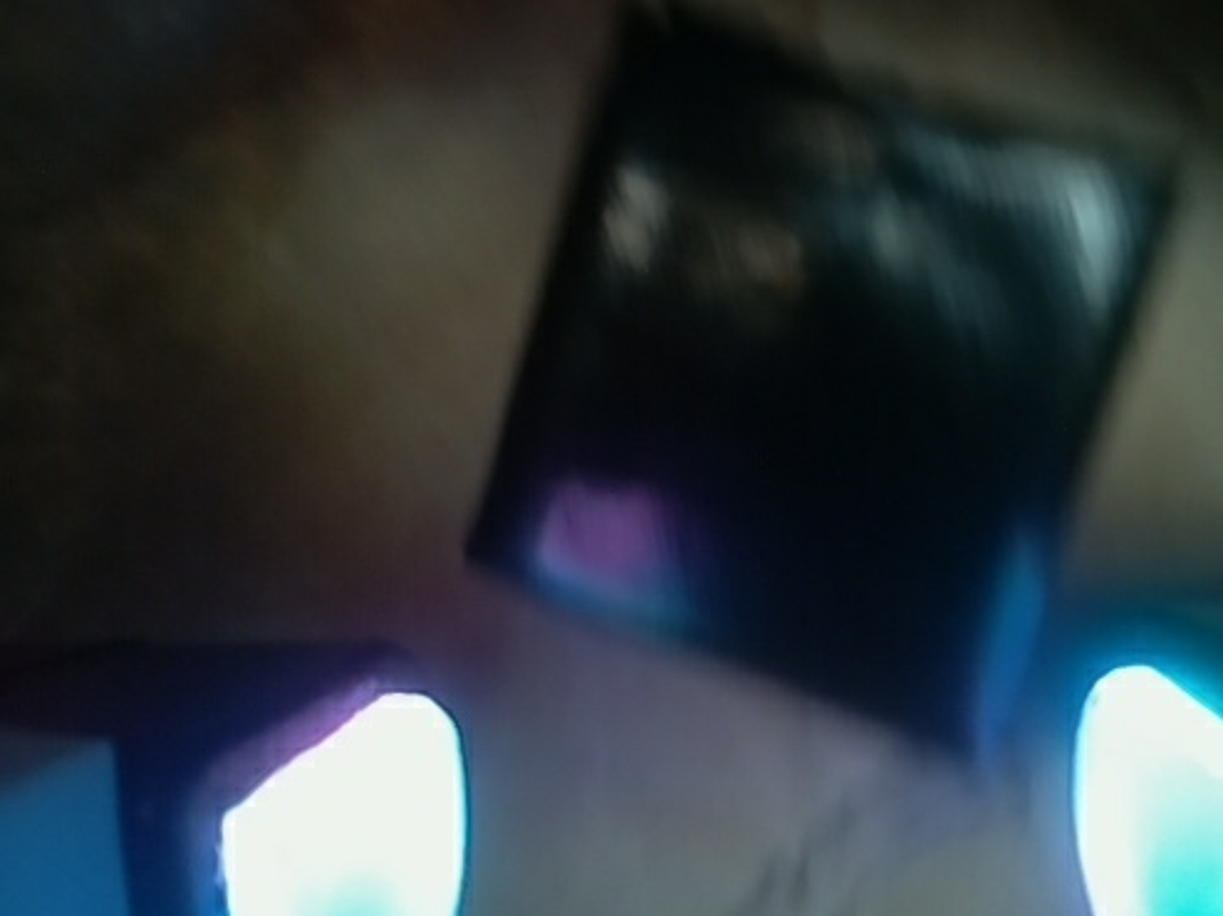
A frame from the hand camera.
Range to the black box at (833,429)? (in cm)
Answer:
Its depth is about 8.3 centimetres.
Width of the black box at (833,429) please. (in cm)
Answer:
Something like 5.7 centimetres.
